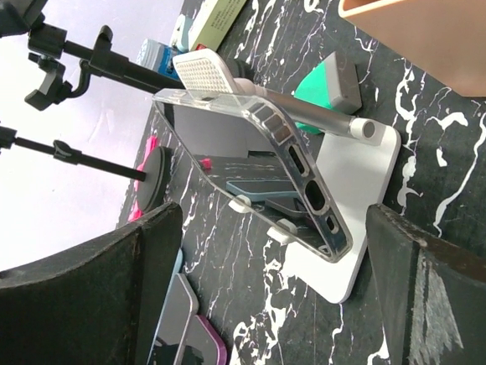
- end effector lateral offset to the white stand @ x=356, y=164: 49 millimeters right
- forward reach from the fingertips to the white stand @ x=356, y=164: 64 millimeters
